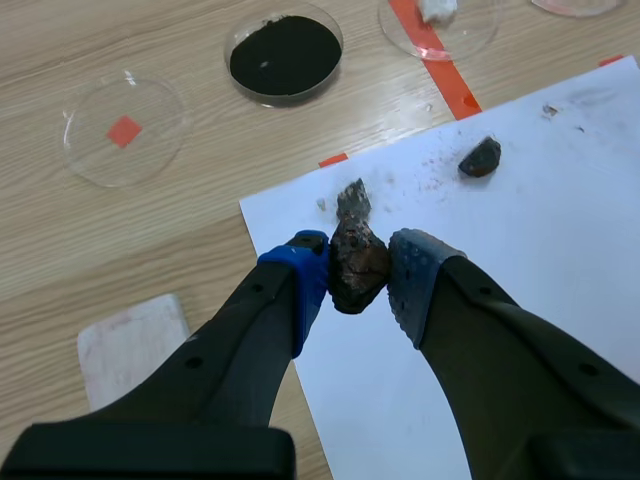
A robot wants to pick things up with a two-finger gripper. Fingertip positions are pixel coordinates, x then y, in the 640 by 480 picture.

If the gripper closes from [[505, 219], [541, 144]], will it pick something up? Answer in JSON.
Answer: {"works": false, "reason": "misses"}

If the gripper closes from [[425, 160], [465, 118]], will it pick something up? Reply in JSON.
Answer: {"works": false, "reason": "misses"}

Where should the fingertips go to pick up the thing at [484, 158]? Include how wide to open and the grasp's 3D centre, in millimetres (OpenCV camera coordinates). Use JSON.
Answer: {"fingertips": [[457, 144], [505, 183]], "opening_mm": 40, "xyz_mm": [103, -55, 257]}

